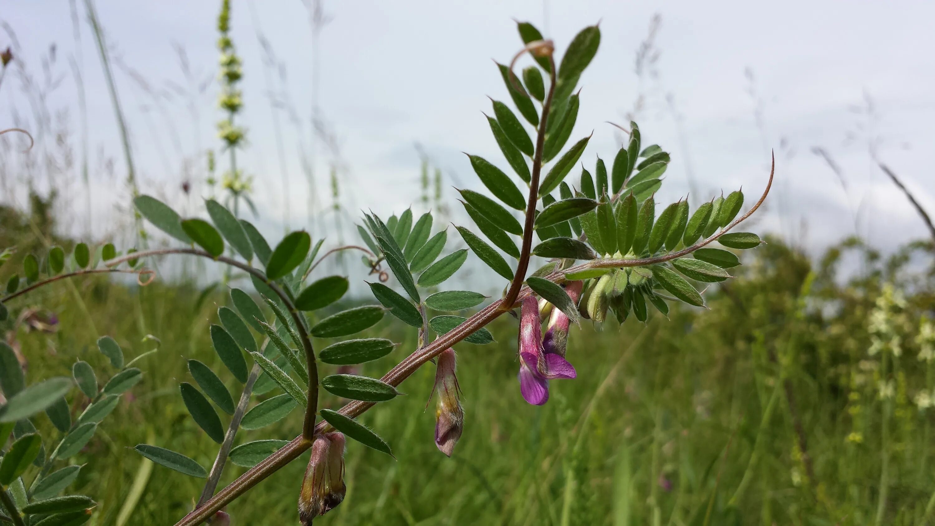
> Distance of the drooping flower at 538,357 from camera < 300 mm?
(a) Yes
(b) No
(a) Yes
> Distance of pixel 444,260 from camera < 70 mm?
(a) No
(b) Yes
(a) No
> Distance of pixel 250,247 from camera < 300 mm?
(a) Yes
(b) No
(a) Yes
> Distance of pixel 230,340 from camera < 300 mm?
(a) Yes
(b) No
(a) Yes
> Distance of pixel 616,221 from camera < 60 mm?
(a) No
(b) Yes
(a) No
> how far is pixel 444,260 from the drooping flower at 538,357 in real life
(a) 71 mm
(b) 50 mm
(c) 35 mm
(c) 35 mm
